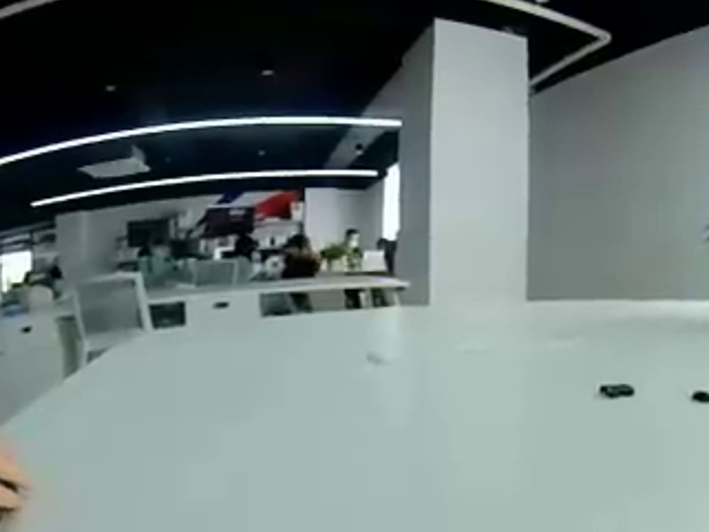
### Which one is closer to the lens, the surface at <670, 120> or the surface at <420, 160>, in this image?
That's the surface at <670, 120>.

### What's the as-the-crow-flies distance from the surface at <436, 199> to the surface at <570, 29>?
That's roughly 6.0ft.

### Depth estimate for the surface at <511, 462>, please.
I'd estimate 0.8ft.

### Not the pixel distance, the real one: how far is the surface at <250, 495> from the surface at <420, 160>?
Approximately 11.9ft.

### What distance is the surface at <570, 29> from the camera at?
It's 10.5ft away.

